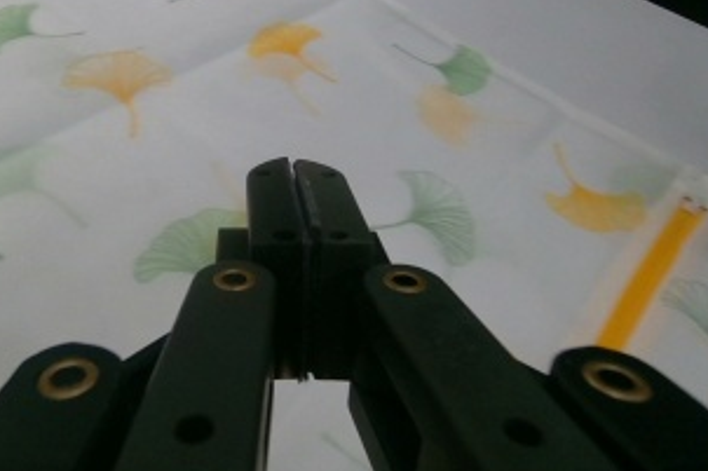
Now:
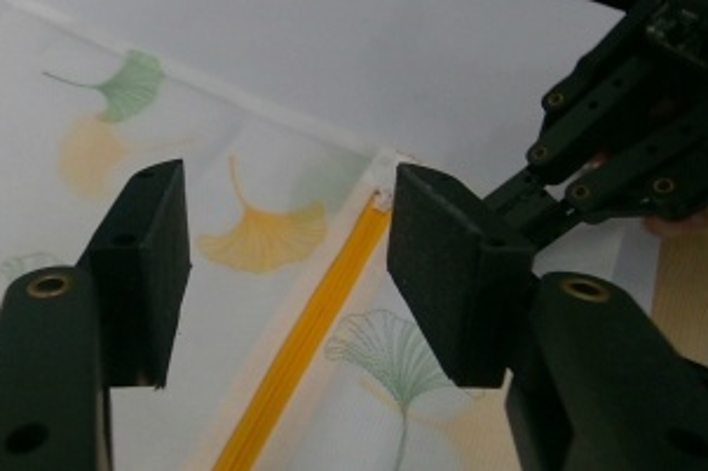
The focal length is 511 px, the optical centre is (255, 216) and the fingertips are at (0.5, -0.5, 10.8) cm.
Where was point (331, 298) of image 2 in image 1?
[658, 265]
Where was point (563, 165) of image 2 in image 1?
out of view
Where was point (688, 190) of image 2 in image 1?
out of view
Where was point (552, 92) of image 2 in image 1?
out of view
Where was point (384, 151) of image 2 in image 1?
[688, 168]
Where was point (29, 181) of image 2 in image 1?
[400, 121]
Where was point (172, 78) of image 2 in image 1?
[495, 73]
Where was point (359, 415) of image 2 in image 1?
[696, 351]
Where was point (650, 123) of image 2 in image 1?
out of view
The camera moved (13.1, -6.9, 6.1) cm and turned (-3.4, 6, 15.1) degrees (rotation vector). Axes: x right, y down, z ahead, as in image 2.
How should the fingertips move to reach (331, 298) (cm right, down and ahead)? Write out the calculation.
In image 1: (658, 265)
Lens distortion: small
Without the rotation = (658, 265) rotated by (3.4, -6, -15.1) degrees = (574, 140)
Shift in x = 574 - 331 = 243 px
Pixels from centre = 574 - 255 = 319 px
Depth = (focal length * move right - pixels from centre * move ahead) / shift = (511 * 13.1 - 319 * 6.1) / 243 = (6694.1 - 1945.9) / 243 = 4748.2 / 243 = 19.5 cm
Right of the camera = (x - centre x) * depth / focal length = (331 - 255) * 19.5 / 511 = 2.9 cm
Down from the camera = (y - centre y) * depth / focal length = (298 - 216) * 19.5 / 511 = 3.1 cm
From the fingertips = (right, down, depth) - fingertips = (2.9, 3.1, 19.5) - (0.5, -0.5, 10.8) = (2.4, 3.6, 8.7) cm
Would closing now pinch that exact spot? no
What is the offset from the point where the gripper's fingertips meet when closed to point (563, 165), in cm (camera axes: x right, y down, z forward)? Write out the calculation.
In image 1: out of view, so can't triangulate
Depth by eye ~ 18.3 cm
Right of the camera = (x - centre x) * depth / focal length = (563 - 255) * 18.3 / 511 = 11.0 cm
Down from the camera = (y - centre y) * depth / focal length = (165 - 216) * 18.3 / 511 = -1.8 cm
From the fingertips = (right, down, depth) - fingertips = (11.0, -1.8, 18.3) - (0.5, -0.5, 10.8) = (10.5, -1.3, 7.5) cm
Would closing now pinch that exact spot? no
